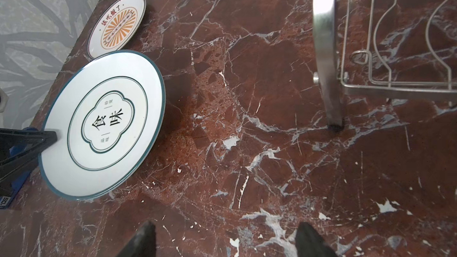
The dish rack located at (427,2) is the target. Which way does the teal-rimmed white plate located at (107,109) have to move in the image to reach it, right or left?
right
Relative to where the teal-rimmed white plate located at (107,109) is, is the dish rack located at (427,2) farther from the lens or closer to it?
closer
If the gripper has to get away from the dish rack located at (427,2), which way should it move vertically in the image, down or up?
down
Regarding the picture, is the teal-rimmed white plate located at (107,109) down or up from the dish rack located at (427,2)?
down
